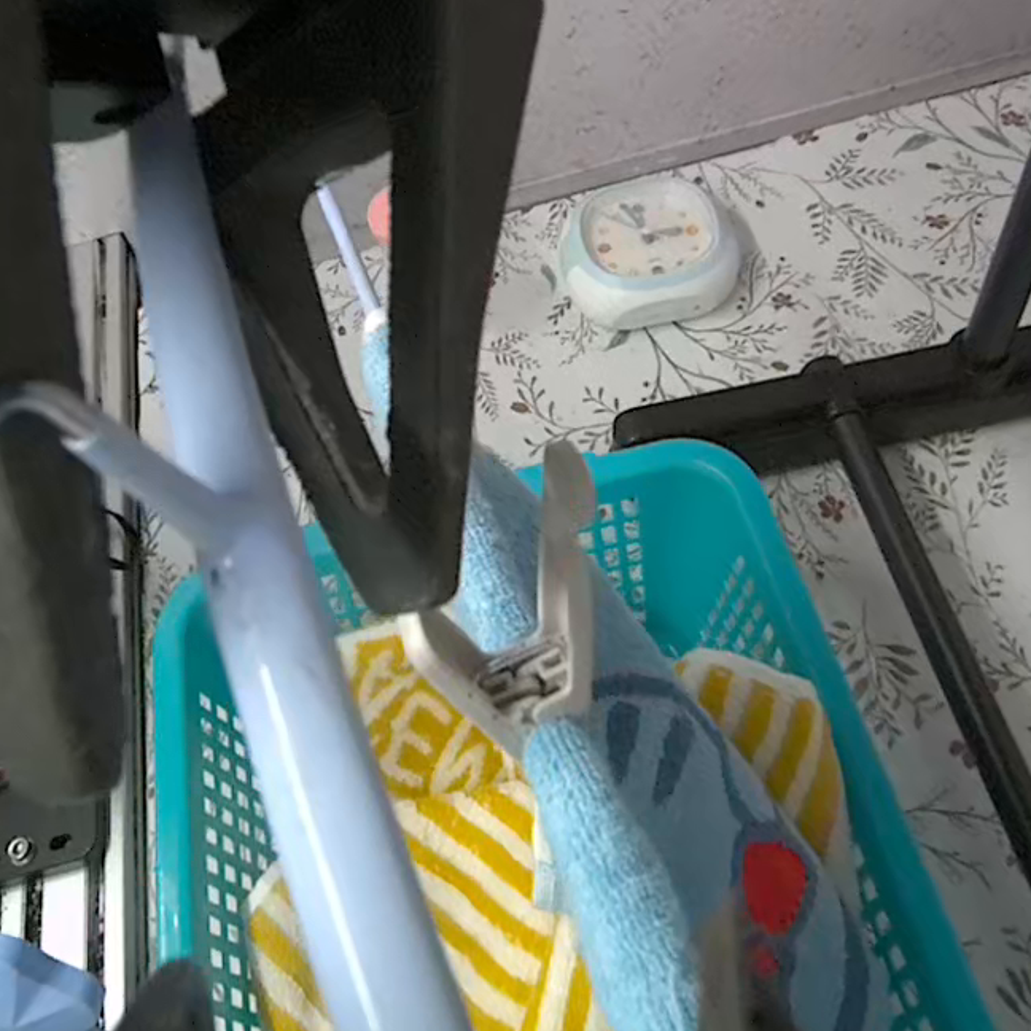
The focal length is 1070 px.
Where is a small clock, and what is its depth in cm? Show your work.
Position in the image: (653, 255)
Edges: (555, 270), (745, 236)
Size in the image = sqrt((745 - 555)**2 + (270 - 236)**2) = 193 px
Physical size ~ 11.7 cm
Distance = focal length * physical size / size in the image = 1070 * 11.7 / 193 = 64.9 cm
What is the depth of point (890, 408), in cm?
56.4
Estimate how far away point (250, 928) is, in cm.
41.3
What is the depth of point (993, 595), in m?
0.526
